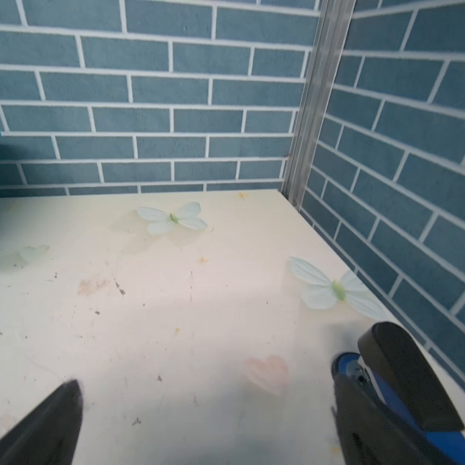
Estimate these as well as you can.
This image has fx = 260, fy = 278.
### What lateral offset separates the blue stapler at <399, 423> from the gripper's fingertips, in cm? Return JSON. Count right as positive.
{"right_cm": 5.3}

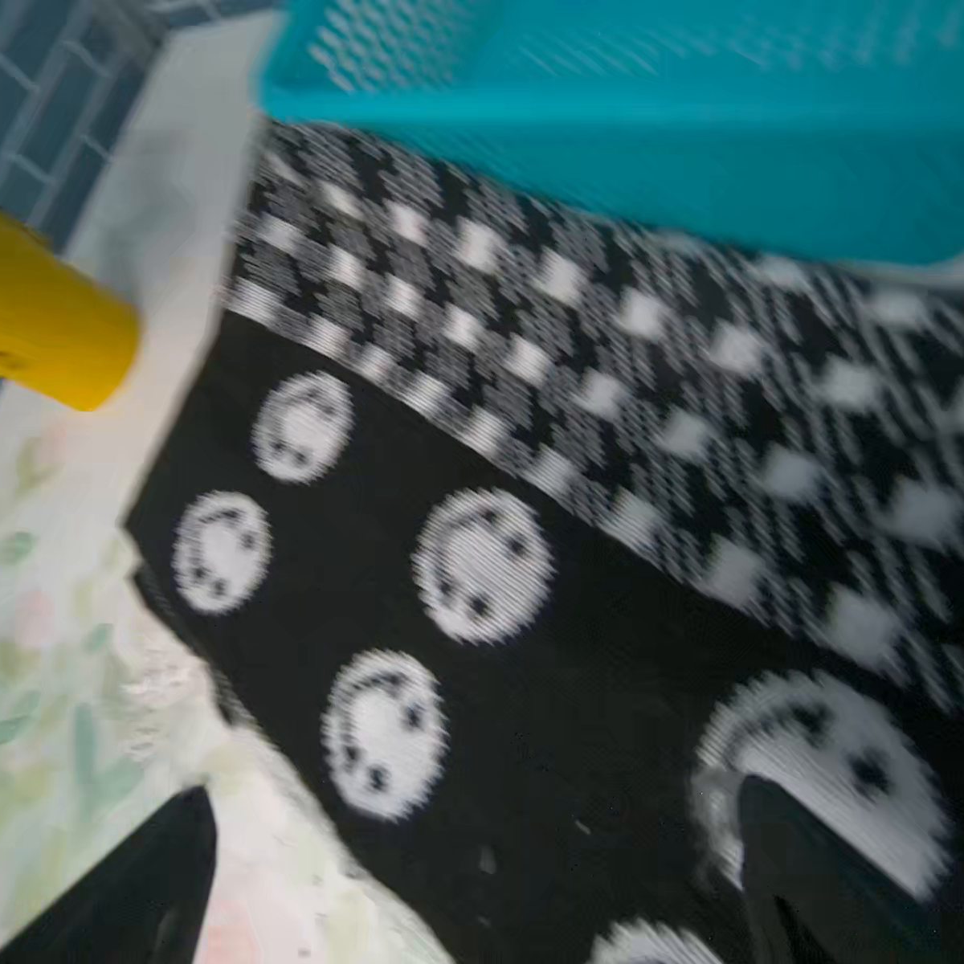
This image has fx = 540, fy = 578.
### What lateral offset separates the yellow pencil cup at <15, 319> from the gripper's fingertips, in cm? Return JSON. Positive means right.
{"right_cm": -30.0}

